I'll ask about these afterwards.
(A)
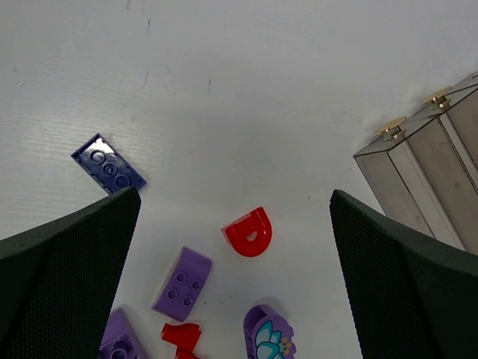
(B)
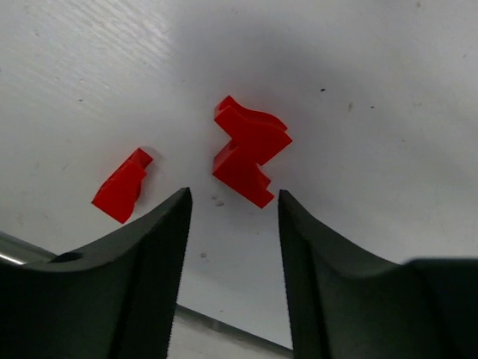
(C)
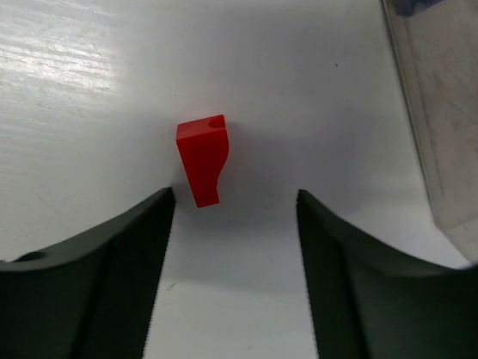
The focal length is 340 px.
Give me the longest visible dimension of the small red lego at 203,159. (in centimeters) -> 3.5
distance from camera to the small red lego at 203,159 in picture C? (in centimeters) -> 12.8
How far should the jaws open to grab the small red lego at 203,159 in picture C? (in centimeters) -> 1.7
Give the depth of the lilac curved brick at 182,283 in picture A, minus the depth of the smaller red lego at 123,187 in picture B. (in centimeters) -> 14.4
